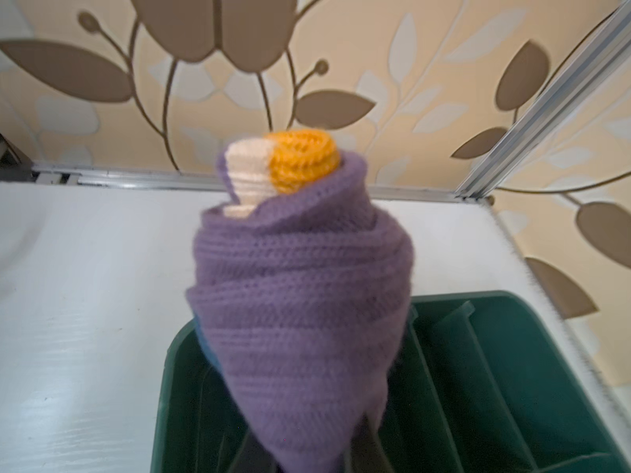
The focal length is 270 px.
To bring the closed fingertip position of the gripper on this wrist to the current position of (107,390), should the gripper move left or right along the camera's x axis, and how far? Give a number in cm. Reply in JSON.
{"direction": "left", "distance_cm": 15.7}

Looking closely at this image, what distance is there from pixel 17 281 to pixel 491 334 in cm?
44.6

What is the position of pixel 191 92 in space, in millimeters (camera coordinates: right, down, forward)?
(-145, -158, 302)

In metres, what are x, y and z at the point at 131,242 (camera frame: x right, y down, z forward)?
(-0.192, 0.005, 0.270)

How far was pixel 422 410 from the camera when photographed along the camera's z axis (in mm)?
219

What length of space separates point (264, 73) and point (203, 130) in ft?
0.355

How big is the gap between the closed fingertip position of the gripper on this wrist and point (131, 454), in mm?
186

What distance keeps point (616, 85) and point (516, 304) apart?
32.1cm

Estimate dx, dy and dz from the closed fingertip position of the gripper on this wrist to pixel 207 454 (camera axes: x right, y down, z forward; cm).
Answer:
(-7.6, 10.3, 10.3)

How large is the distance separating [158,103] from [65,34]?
0.089m

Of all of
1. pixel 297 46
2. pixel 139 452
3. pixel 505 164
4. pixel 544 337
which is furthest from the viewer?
pixel 505 164

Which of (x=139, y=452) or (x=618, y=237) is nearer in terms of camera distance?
(x=139, y=452)

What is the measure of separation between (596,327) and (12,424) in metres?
0.610

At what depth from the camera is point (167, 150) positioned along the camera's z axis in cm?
35.7

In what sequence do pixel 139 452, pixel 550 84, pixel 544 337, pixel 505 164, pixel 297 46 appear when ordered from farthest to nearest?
1. pixel 505 164
2. pixel 550 84
3. pixel 297 46
4. pixel 544 337
5. pixel 139 452

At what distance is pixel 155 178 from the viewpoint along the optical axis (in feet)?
1.203

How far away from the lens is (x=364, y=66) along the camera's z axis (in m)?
0.318

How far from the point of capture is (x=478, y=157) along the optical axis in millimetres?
481

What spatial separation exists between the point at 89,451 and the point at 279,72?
1.184ft

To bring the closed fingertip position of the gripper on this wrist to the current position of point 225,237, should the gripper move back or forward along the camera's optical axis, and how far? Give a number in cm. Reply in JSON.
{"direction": "back", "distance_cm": 4.2}

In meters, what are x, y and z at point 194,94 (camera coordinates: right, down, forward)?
(-0.143, -0.157, 0.305)

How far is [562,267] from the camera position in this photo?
40.1cm

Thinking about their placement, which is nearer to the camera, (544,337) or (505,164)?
(544,337)

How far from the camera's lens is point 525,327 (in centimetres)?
25.5

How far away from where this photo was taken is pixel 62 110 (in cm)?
29.2

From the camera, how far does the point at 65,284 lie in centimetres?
23.3

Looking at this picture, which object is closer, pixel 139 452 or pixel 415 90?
pixel 139 452
